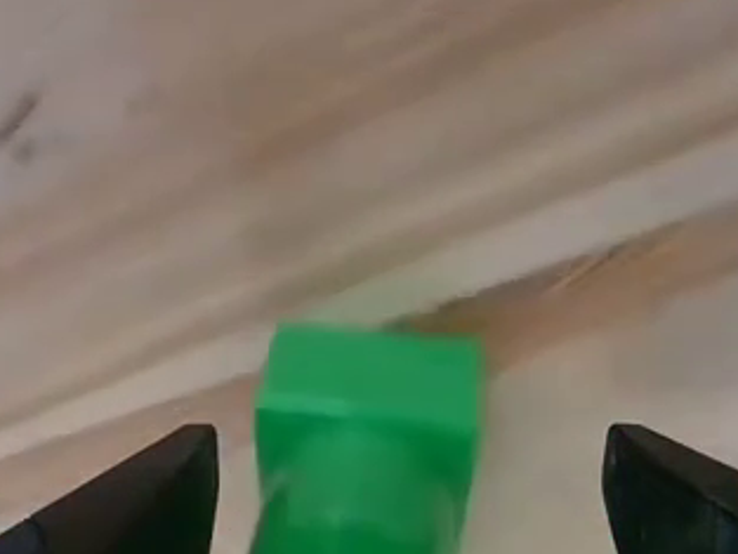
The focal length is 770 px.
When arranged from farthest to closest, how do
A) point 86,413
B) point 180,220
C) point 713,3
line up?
point 86,413, point 180,220, point 713,3

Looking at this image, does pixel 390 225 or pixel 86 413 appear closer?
pixel 390 225

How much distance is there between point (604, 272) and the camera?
10.7 centimetres

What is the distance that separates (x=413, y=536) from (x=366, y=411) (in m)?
0.02

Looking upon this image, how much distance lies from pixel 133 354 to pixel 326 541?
5.5 cm

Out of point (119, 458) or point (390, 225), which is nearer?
point (390, 225)

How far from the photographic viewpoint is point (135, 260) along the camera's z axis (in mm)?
115

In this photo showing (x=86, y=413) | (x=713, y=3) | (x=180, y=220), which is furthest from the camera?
(x=86, y=413)

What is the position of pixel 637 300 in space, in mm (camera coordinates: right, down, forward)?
(38, 4, 110)

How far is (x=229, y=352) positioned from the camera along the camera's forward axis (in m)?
0.12

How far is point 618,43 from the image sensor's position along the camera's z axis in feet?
0.30

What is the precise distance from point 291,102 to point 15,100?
38mm

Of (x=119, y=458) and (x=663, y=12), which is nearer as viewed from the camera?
(x=663, y=12)

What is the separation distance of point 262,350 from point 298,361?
0.02 metres

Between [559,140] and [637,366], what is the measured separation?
0.04 meters

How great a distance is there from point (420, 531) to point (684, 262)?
2.02 inches

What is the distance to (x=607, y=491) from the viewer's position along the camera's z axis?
0.10 meters

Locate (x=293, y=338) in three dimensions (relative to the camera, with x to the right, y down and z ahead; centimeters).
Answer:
(-1.1, 0.9, 10.5)

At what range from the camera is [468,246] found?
0.353 feet

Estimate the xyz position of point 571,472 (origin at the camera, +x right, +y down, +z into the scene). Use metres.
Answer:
(0.035, 0.034, 0.130)

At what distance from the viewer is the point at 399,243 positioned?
10.8 centimetres

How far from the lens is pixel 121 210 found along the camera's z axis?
11.0 cm

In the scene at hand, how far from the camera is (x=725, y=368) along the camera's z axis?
0.12m
